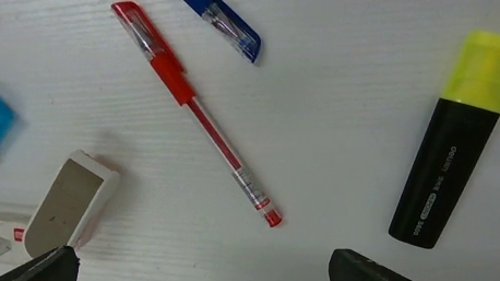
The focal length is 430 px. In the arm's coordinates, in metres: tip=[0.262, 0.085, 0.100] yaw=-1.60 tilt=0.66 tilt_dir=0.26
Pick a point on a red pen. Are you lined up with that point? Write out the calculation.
Red pen: pixel (134, 21)
Going straight down, the gripper lands at: (240, 195)
Error right in the picture ≈ -0.057 m
Error up in the picture ≈ 0.094 m
Picture right, in the arm's axes = (cos(yaw), sin(yaw)) = (cos(-1.60), sin(-1.60)) = (-0.029, -1.000)
Picture up, in the arm's axes = (-sin(yaw), cos(yaw)) = (1.000, -0.029)
Move = error right × picture right + error up × picture up = -0.057 × (-0.029, -1.000) + 0.094 × (1.000, -0.029) = (0.096, 0.054) m
Target = tip + move = (0.262, 0.085) + (0.096, 0.054) = (0.358, 0.139) m
Distance to move = √(0.096² + 0.054²) = 0.110 m
Lined up (within 0.02 m)? 0.110 ≥ 0.02, so no
